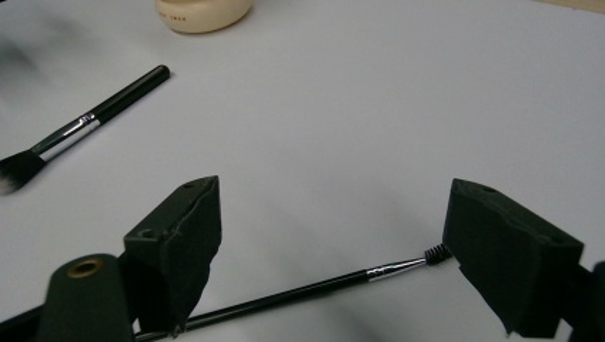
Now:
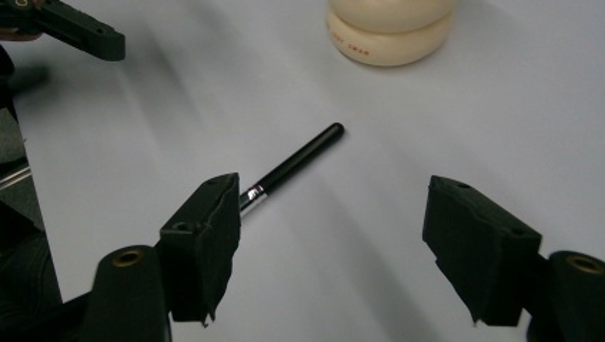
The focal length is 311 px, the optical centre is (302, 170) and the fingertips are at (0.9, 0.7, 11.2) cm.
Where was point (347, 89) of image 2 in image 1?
[176, 50]
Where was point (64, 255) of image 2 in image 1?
out of view
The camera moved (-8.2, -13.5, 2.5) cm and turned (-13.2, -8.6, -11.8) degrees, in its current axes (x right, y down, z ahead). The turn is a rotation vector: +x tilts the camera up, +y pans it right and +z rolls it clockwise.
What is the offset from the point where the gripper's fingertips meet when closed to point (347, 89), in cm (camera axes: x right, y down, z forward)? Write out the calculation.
In image 1: (176, 50)
Lens distortion: small
Without the rotation = (176, 50) rotated by (13.2, 8.6, 11.8) degrees = (251, -56)
Shift in y = -56 - 89 = -145 px
Pixels from centre = -56 - 170 = -226 px
Depth = (focal length * move down - pixels from centre * move ahead) / shift = (311 * (-13.5) - (-226) * 2.5) / (-145) = (-4198.5 - (-565)) / (-145) = -3633.5 / (-145) = 25.1 cm
Right of the camera = (x - centre x) * depth / focal length = (347 - 302) * 25.1 / 311 = 3.6 cm
Down from the camera = (y - centre y) * depth / focal length = (89 - 170) * 25.1 / 311 = -6.5 cm
From the fingertips = (right, down, depth) - fingertips = (3.6, -6.5, 25.1) - (0.9, 0.7, 11.2) = (2.7, -7.2, 13.9) cm
Between the fingers? no
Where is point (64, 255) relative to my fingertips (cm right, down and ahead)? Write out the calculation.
In image 1: out of view, so can't triangulate
Depth by eye: about 21.9 cm
Right of the camera: about -16.9 cm
Down from the camera: about 6.1 cm
From the fingertips = (right, down, depth) - fingertips = (-16.9, 6.1, 21.9) - (0.9, 0.7, 11.2) = (-17.8, 5.4, 10.7) cm
Between the fingers? no
